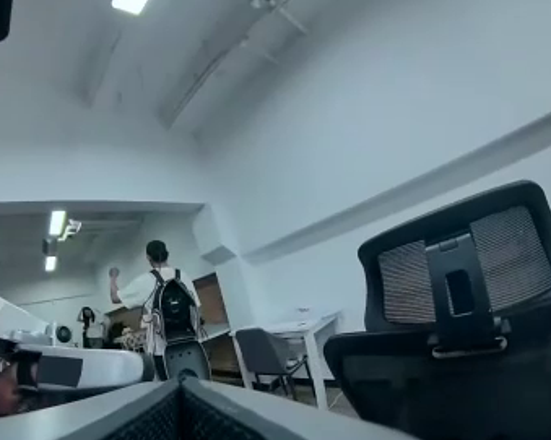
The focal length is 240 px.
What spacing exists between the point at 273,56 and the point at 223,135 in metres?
0.922

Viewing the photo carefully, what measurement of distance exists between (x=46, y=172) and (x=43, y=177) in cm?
5.1

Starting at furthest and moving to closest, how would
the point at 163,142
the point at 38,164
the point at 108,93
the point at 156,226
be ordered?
the point at 156,226
the point at 163,142
the point at 108,93
the point at 38,164

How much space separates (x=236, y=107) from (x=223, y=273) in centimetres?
174.0

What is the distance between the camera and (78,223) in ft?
9.108

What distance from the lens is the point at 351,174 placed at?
1.914 m

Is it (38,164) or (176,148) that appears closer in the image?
(38,164)

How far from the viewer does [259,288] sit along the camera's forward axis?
8.183 feet

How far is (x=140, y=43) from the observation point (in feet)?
5.509

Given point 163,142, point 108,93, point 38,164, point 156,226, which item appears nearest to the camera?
point 38,164

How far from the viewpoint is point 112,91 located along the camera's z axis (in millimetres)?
1856

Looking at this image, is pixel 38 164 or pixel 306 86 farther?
pixel 306 86

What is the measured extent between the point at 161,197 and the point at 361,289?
1891 millimetres

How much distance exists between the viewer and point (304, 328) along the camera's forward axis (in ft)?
5.497

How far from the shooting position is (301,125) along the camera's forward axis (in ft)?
6.912

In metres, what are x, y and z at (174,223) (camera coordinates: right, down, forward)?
(-1.339, 0.022, 3.131)

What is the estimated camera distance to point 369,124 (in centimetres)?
182.7

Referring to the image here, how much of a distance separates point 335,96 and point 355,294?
1.535m

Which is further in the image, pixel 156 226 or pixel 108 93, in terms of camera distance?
pixel 156 226

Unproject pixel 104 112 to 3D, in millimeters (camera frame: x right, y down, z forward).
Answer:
(-1546, -1123, 1926)

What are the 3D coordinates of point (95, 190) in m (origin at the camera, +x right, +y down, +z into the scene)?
(-1.397, -0.285, 1.601)

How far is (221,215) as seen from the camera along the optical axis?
8.287 feet

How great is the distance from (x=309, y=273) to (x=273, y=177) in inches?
35.40
